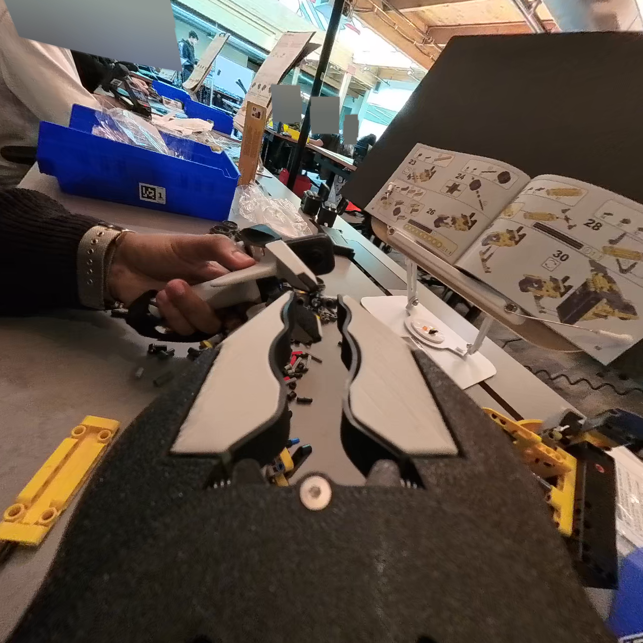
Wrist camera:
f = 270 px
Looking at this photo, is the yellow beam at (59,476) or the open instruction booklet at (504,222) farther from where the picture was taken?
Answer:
open instruction booklet
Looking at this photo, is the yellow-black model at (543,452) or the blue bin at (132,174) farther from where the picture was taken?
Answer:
blue bin
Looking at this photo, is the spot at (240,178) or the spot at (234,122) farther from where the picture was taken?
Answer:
spot at (234,122)
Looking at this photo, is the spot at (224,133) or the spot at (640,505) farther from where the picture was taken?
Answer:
spot at (224,133)
